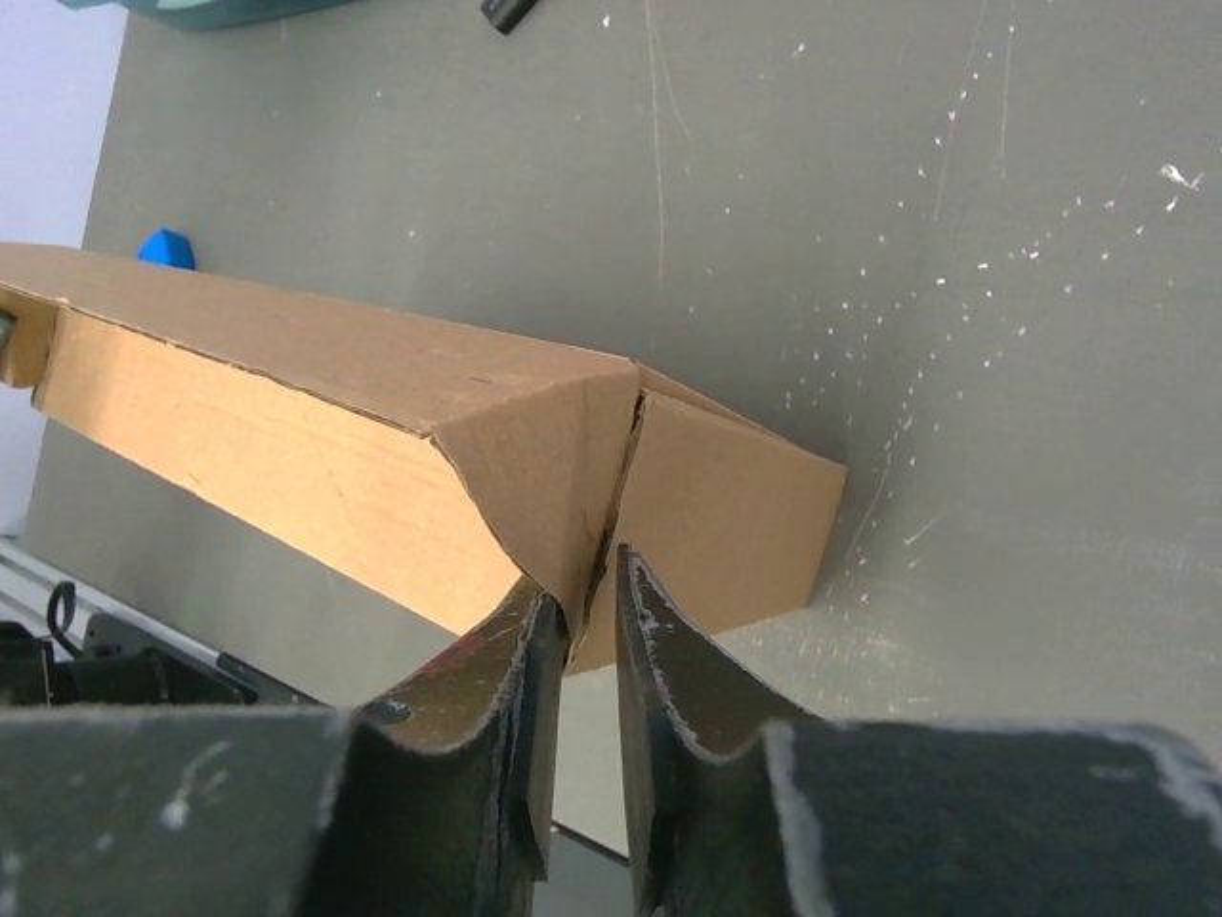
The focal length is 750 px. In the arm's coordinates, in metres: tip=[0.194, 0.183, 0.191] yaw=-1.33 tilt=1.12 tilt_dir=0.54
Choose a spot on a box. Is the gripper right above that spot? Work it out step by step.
Box: at (520, 444)
Where the gripper would land: (737, 574)
Offset right in the image ~ -0.002 m
Offset up in the image ~ 0.021 m
Image right, in the arm's axes = (cos(yaw), sin(yaw)) = (cos(-1.33), sin(-1.33)) = (0.238, -0.971)
Image up, in the arm's axes = (-sin(yaw), cos(yaw)) = (0.971, 0.238)
Move = offset right * image right + offset up * image up = -0.002 * (0.238, -0.971) + 0.021 * (0.971, 0.238) = (0.020, 0.007) m
New position = tip + move = (0.194, 0.183) + (0.020, 0.007) = (0.214, 0.190) m
Length of the move = sqrt(0.020**2 + 0.007**2) = 0.021 m
Lined up (within 0.02 m)? 0.021 >= 0.02, so no
